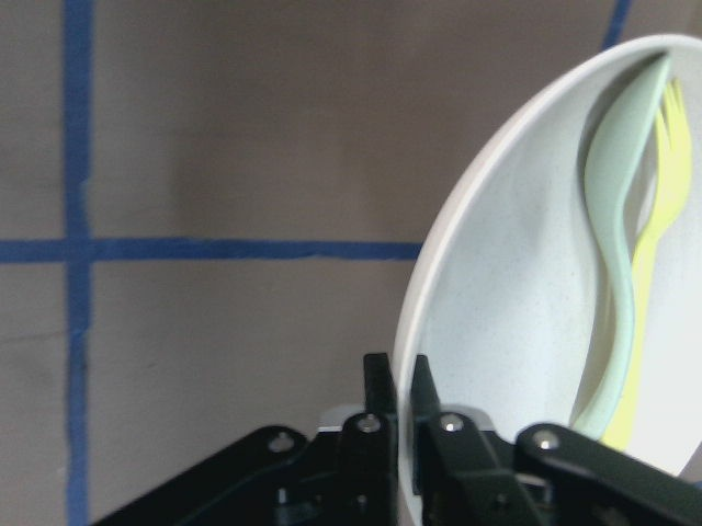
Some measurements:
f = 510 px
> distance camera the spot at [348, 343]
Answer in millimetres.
About 264 millimetres.
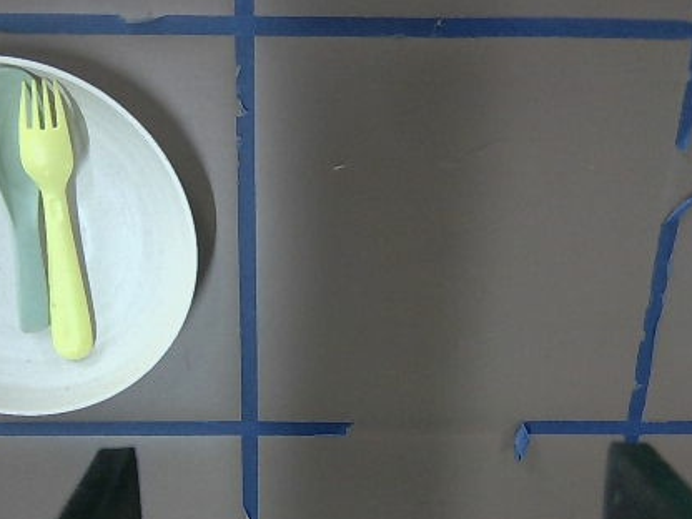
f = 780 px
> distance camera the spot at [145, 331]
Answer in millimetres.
About 438 millimetres.
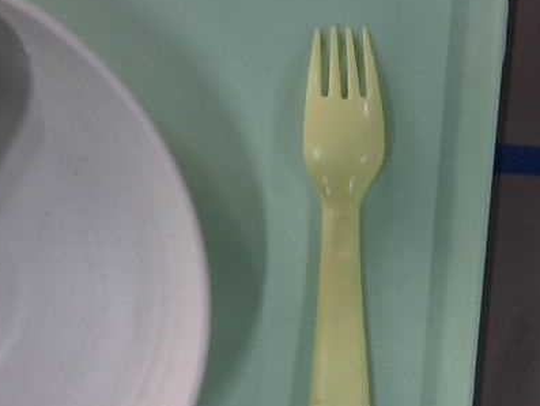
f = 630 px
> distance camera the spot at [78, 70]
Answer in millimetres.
About 188 millimetres.
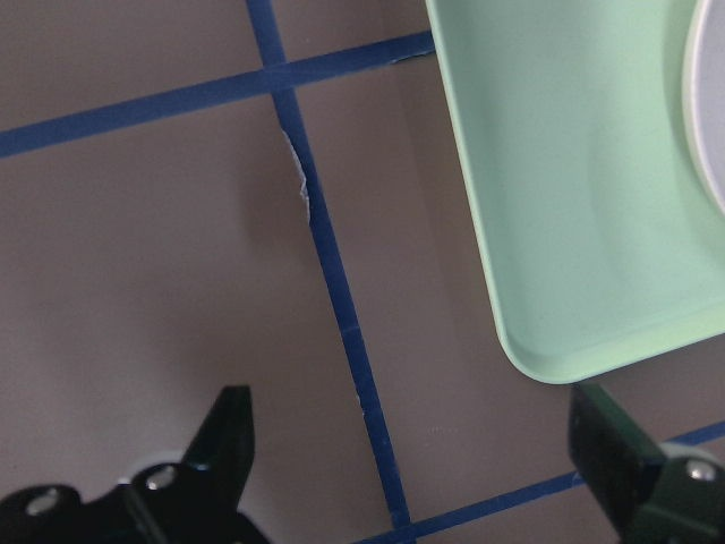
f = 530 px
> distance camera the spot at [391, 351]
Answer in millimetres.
About 261 millimetres.
